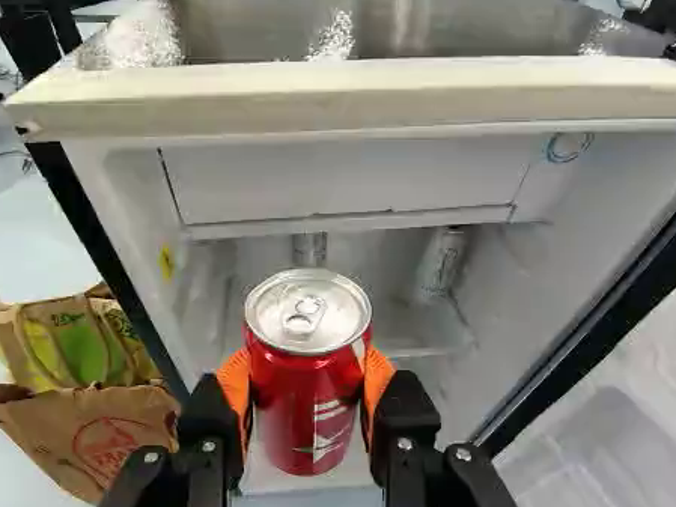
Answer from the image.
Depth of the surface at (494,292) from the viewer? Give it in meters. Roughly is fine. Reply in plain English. Looking through the camera, the surface at (494,292) is about 0.52 meters away.
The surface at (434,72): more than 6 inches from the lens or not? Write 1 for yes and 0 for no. 1
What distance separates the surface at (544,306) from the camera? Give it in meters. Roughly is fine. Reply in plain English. The distance from the camera to the surface at (544,306) is 0.42 meters.
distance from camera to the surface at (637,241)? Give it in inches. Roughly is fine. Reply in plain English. The camera is separated from the surface at (637,241) by 12 inches.
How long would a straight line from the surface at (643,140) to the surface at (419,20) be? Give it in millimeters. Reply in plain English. Measured point to point, the surface at (643,140) and the surface at (419,20) are 197 millimeters apart.
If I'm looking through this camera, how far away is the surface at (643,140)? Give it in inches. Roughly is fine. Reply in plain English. Seen from the camera, the surface at (643,140) lies at a depth of 12 inches.
